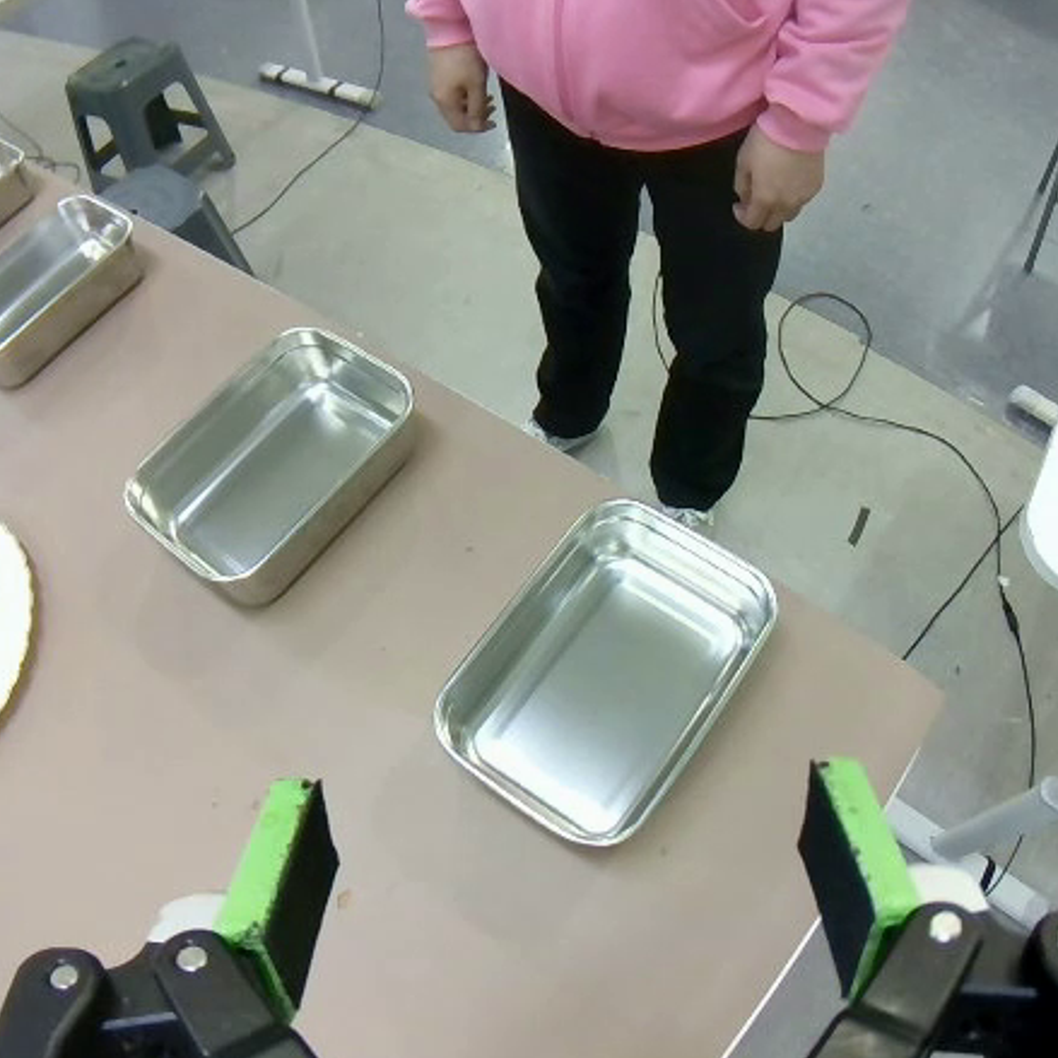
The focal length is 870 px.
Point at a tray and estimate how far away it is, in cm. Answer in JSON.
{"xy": [594, 690], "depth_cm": 51.5}
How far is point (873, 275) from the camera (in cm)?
190.7
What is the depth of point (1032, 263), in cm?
189.3
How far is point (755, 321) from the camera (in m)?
1.140
